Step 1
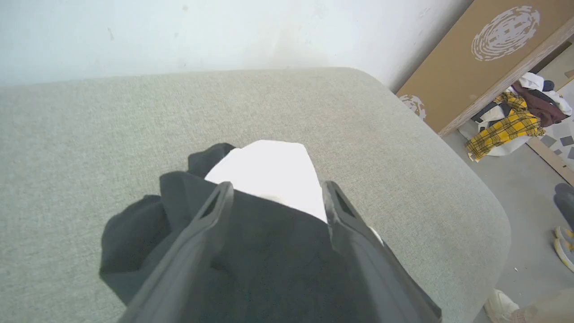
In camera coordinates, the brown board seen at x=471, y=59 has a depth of 72.4 centimeters.
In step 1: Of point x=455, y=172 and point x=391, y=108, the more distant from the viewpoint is point x=391, y=108.
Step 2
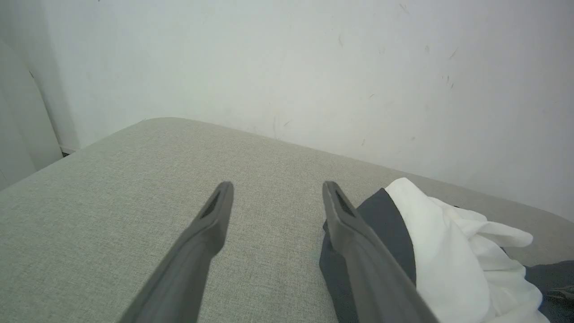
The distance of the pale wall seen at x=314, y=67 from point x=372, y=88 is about 15.2 centimeters.
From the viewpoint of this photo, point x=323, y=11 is 47.0 centimeters away.
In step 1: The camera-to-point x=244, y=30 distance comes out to 44.1 centimeters.
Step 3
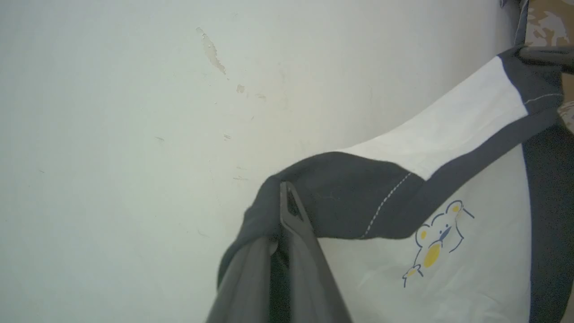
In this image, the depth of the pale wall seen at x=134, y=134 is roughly 36.8 centimeters.
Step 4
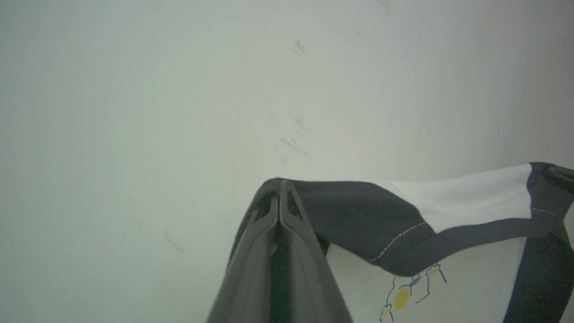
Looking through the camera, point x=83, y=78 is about 15.5 centimeters away.
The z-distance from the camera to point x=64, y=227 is 14.3 centimeters.
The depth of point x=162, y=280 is 16.4 centimeters.
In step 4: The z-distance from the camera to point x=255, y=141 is 20.0 centimeters.
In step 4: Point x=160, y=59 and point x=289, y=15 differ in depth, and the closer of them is point x=160, y=59.
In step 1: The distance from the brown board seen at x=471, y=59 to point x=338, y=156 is 77.3 centimeters.
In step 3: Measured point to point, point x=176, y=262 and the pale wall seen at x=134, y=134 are 25.7 centimeters apart.
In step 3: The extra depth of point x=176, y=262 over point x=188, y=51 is 9.9 centimeters.
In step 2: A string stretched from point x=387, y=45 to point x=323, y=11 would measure 15.9 centimeters.
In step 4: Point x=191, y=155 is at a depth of 17.9 centimeters.
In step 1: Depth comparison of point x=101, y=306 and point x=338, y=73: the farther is point x=338, y=73.
